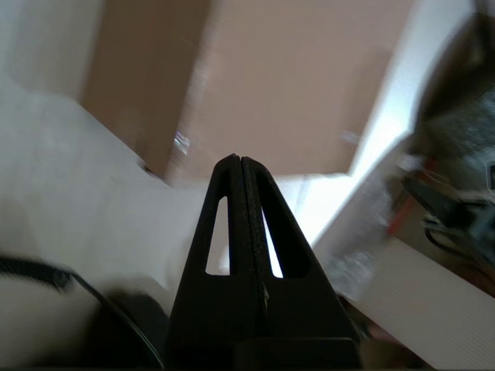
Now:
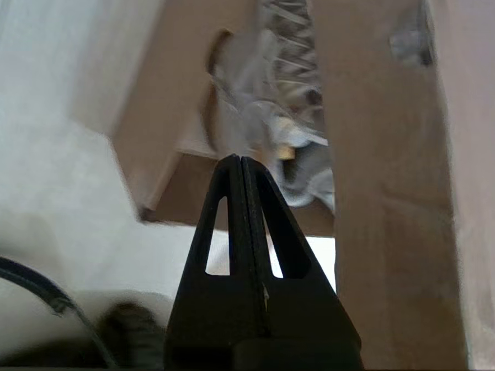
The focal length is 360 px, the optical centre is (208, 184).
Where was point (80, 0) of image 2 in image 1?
out of view
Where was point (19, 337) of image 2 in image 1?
[5, 354]
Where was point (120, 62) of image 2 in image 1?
[74, 7]
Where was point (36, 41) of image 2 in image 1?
out of view
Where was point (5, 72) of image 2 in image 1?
out of view
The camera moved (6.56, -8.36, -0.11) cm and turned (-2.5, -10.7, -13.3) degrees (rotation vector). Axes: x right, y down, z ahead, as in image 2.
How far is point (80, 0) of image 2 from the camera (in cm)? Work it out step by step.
Same point in image 1: out of view, so can't triangulate
Estimated depth ≈ 30.6 cm
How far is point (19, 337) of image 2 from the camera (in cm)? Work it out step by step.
Same point in image 1: (5, 354)
Lens distortion: small
With the camera's turn undone = (5, 354) rotated by (2.5, 10.7, 13.3) degrees = (60, 283)
Shift in y = 283 − 337 = -54 px
Pixels from centre = 283 − 184 = 99 px
Depth = (focal length × move down − pixels from centre × move ahead) / shift = (360 × (-8.36) − 99 × (-0.11)) / (-54) = (-3009.6 − (-10.89)) / (-54) = -2998.71 / (-54) = 55.5 cm
